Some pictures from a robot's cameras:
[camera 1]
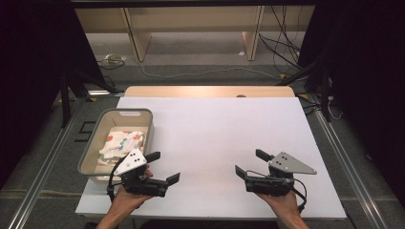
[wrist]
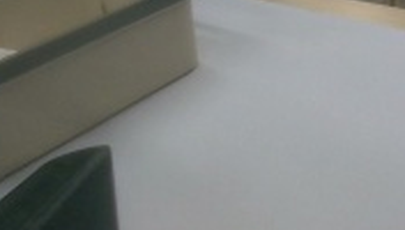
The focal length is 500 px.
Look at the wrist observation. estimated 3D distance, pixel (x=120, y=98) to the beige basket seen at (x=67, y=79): 2.2 in
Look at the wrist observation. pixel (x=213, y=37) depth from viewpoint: 21.8 in
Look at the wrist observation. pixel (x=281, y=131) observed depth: 15.2 in
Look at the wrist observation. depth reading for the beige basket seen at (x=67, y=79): 15.8 in
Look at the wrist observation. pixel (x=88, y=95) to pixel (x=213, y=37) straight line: 7.2 in
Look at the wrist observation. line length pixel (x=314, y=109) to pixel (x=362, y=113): 1.6 in
